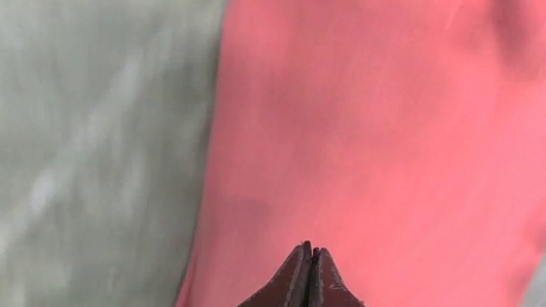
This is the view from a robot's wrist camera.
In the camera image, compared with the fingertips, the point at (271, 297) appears lower.
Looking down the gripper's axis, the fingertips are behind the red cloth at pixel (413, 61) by 12.8 centimetres.
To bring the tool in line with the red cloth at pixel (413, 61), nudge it right.
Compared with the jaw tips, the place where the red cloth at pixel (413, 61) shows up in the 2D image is higher.
